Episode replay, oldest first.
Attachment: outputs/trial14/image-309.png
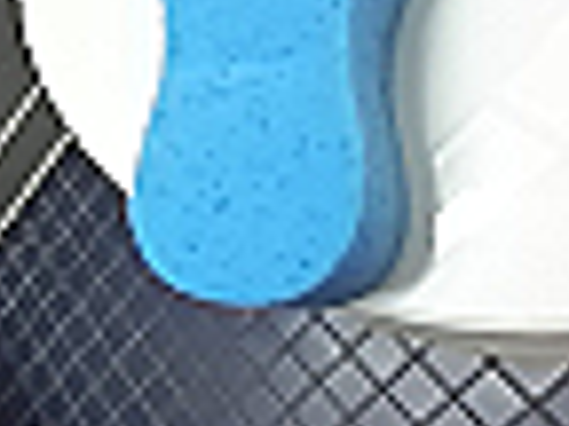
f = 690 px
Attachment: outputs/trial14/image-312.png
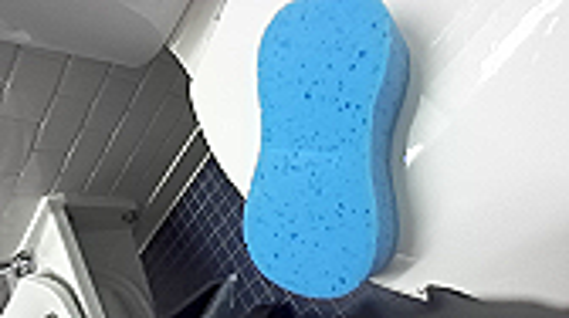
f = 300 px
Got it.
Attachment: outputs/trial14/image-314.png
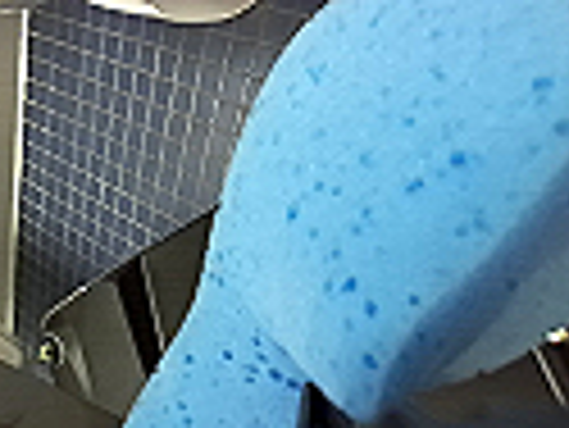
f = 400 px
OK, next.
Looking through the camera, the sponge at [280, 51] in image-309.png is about 303 millimetres away.
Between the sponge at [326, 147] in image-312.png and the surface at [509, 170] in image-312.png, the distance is 127 millimetres.
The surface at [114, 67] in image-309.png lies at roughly 454 millimetres from the camera.
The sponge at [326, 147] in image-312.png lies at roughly 216 millimetres from the camera.
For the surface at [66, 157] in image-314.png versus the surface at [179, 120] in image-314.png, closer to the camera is the surface at [179, 120] in image-314.png.
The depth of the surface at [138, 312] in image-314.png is 517 millimetres.
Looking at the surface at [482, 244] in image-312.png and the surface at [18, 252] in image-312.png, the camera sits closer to the surface at [482, 244] in image-312.png.
